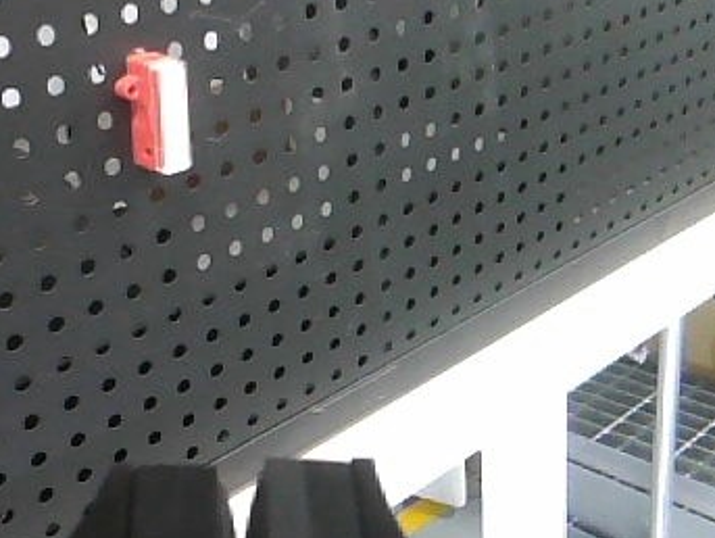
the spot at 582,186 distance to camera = 544 mm
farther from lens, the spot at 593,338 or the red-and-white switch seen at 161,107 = the spot at 593,338
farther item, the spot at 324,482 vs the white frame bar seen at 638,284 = the white frame bar seen at 638,284
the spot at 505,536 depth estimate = 581 mm
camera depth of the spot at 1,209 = 308 mm
